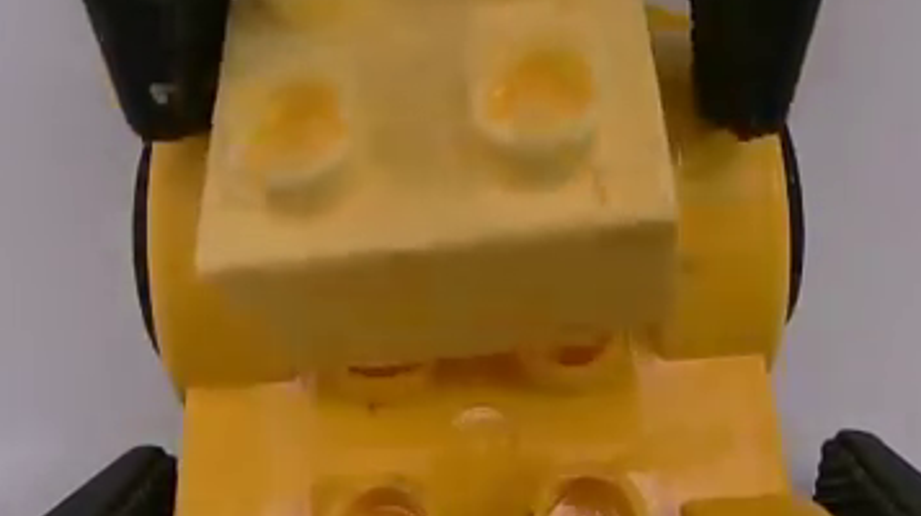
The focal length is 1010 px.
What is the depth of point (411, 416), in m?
0.086
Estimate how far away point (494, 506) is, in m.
0.083
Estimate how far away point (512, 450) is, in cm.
8.5
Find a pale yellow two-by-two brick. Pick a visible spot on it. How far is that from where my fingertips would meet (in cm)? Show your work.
Where the fingertips would meet: at (499, 499), depth ≈ 9.5 cm
Pale yellow two-by-two brick: at (434, 112), depth ≈ 7.2 cm
Ahead = object depth - fingertip depth = 7.2 - 9.5 = -2.3 cm
Right of the fingertips ≈ -0.5 cm
Down from the fingertips ≈ -3.6 cm
Distance = sqrt(ahead^2 + right^2 + down^2) = sqrt((-2.3)^2 + (-0.5)^2 + (-3.6)^2) = 4.3 cm
